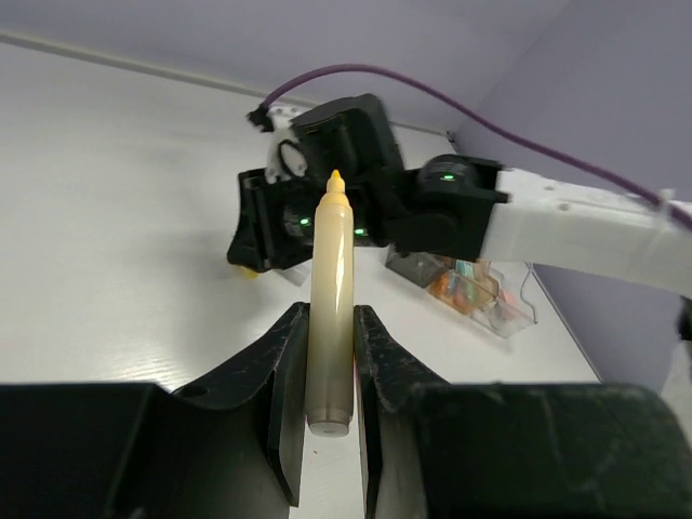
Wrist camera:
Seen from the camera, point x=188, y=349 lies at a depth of 41.1 cm.
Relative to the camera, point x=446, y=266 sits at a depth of 59.3 cm.
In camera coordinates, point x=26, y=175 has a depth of 42.1 cm.
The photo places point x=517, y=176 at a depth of 31.7 cm.
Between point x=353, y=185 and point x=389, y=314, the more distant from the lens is point x=389, y=314.
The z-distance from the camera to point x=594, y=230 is 28.8 cm.
